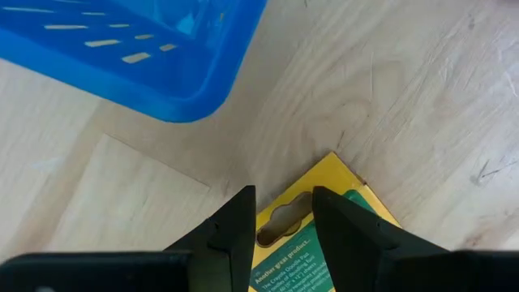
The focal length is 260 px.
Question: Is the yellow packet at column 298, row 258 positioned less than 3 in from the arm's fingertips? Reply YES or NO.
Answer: YES

